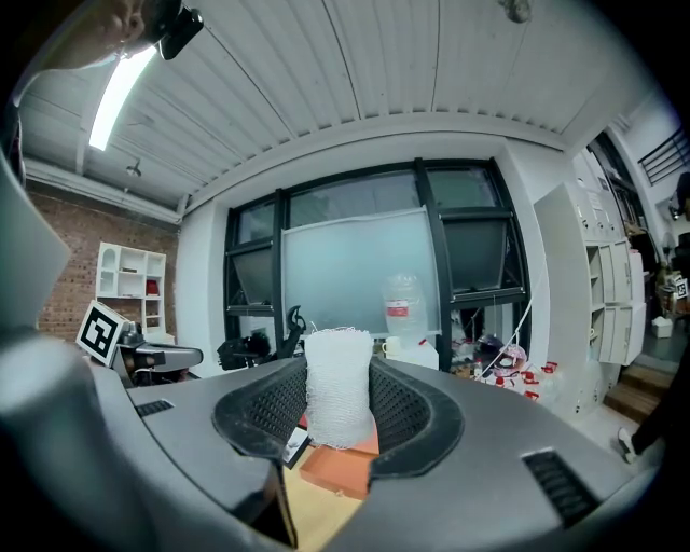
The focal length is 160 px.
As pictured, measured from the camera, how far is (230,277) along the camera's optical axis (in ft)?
6.519

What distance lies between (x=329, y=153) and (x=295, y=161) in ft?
1.230

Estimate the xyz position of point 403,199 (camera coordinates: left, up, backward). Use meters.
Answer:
(-0.657, 0.825, -1.555)

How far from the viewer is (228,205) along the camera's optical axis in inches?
77.70

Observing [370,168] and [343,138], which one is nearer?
[343,138]

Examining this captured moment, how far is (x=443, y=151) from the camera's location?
1268 millimetres

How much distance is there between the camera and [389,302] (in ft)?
3.211

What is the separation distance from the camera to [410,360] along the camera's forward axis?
0.822 meters

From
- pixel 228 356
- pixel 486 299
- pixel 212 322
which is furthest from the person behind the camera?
pixel 212 322

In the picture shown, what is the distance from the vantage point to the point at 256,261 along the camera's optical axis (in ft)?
6.297

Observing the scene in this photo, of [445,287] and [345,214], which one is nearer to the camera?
[445,287]

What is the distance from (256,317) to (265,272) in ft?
1.969

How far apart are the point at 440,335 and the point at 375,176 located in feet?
5.850

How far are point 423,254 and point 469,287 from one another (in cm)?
57.4

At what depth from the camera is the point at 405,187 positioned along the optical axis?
1554 millimetres

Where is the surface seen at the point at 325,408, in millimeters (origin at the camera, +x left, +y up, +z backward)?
(11, -90, -96)

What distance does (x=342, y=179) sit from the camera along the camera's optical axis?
5.562 feet

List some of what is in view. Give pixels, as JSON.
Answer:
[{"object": "orange box", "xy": [340, 468]}]
